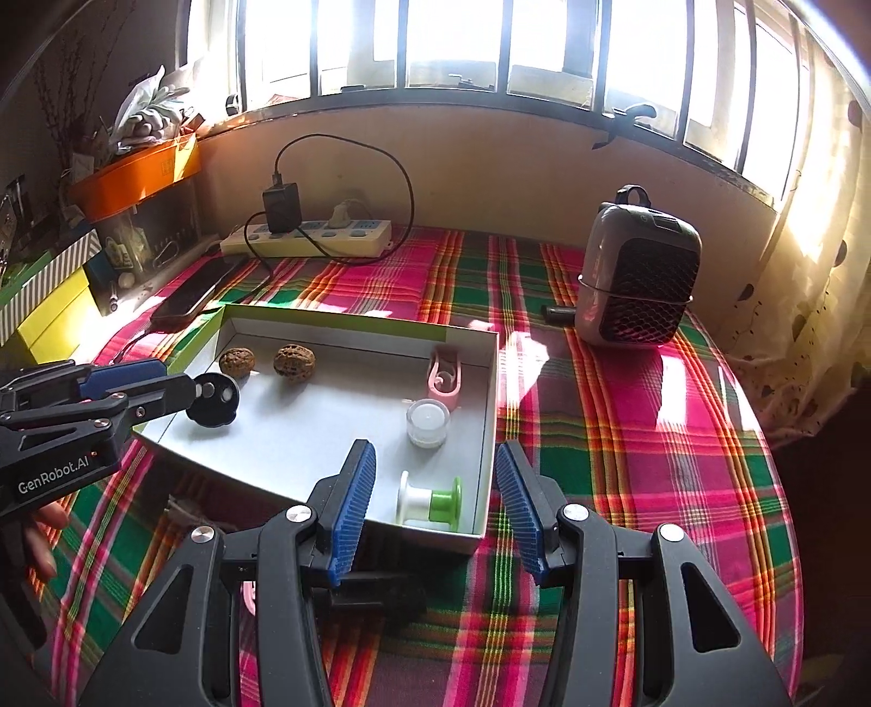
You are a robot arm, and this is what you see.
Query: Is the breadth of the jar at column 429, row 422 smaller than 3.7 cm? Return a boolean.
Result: True
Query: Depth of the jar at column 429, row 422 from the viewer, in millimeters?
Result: 199 mm
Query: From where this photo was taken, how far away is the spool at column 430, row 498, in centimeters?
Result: 15.6 cm
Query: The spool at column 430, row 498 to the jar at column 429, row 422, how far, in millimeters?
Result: 53 mm
